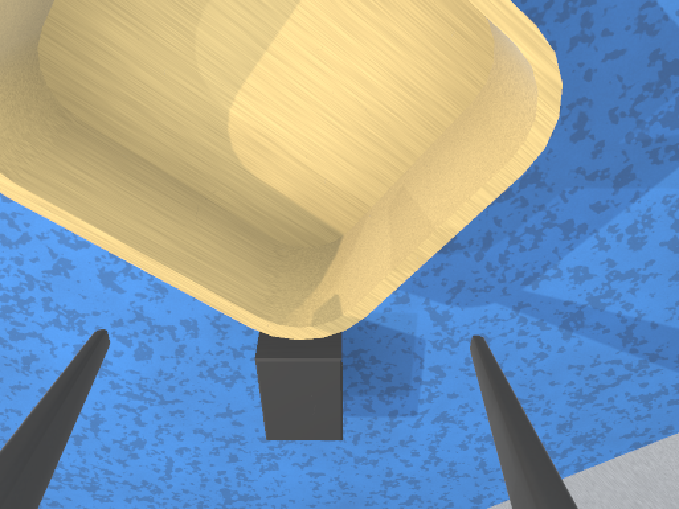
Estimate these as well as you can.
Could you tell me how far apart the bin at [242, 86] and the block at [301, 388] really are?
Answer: Estimated: 13.4 cm.
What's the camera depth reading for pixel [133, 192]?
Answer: Estimated at 19.2 cm.
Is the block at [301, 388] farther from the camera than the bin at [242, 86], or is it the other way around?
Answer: The block is further.
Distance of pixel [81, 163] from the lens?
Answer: The depth is 18.5 cm.
